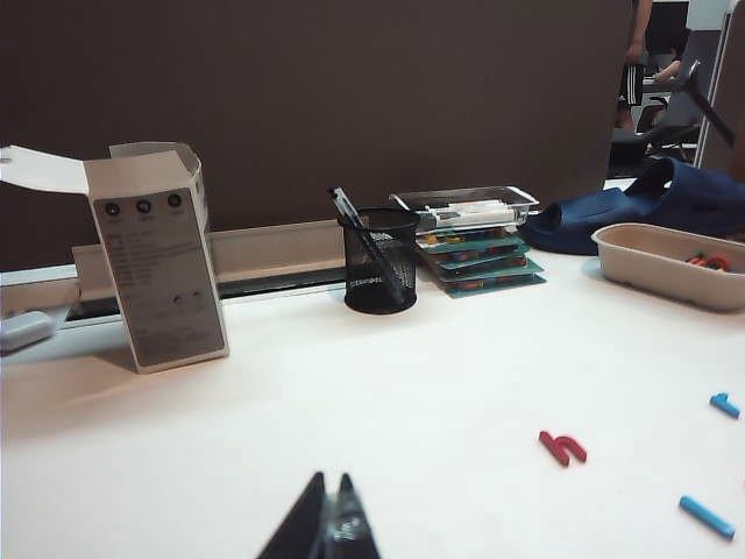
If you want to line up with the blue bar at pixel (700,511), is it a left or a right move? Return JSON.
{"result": "right"}
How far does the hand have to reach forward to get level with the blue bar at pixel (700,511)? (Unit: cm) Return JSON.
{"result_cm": 14.5}
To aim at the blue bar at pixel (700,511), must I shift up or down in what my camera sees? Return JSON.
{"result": "down"}
